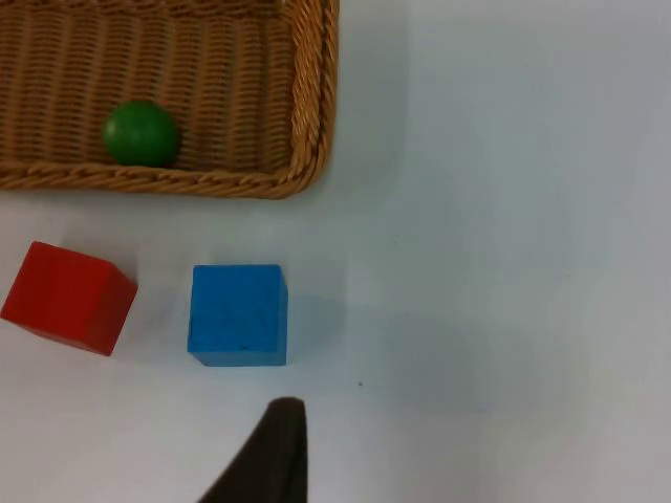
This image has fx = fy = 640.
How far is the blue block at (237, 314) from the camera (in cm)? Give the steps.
True size ≈ 5.9 cm
Edges: (237, 265), (237, 366)
Size in pixels = 366 − 265 = 101 px
Distance = focal length × true size / size in pixels = 640 × 5.9 / 101 = 37.4 cm
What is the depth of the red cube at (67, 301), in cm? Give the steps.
True size ≈ 4.9 cm
Edges: (53, 338), (86, 256)
Size in pixels = √((86 − 53)² + (338 − 256)²) = 88 px
Distance = focal length × true size / size in pixels = 640 × 4.9 / 88 = 35.6 cm
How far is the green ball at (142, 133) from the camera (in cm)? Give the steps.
True size ≈ 4.4 cm
Edges: (104, 133), (178, 133)
Size in pixels = 178 − 104 = 74 px
Distance = focal length × true size / size in pixels = 640 × 4.4 / 74 = 38.1 cm
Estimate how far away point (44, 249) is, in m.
0.368
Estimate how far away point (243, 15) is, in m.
0.466
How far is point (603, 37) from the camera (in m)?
0.466
